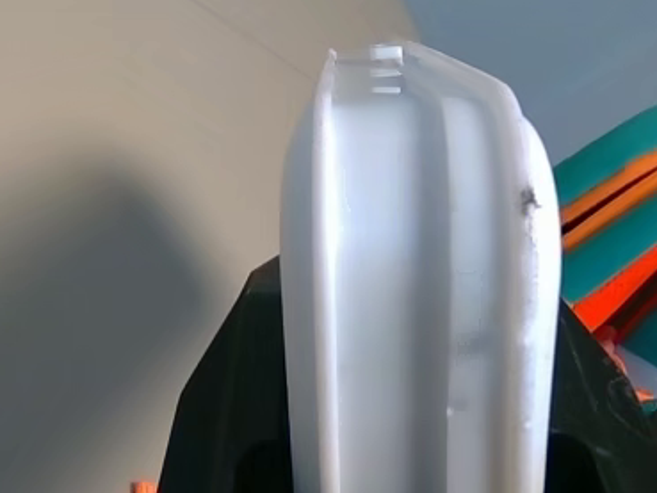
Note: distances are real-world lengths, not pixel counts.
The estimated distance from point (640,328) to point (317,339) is 38.1 centimeters.
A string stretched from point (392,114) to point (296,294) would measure 2.2 centimeters.
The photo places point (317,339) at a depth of 7.2 centimeters.
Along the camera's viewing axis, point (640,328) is 40.4 centimeters out.
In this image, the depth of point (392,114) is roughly 7.5 centimeters.
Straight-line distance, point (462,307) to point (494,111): 2.1 centimeters.
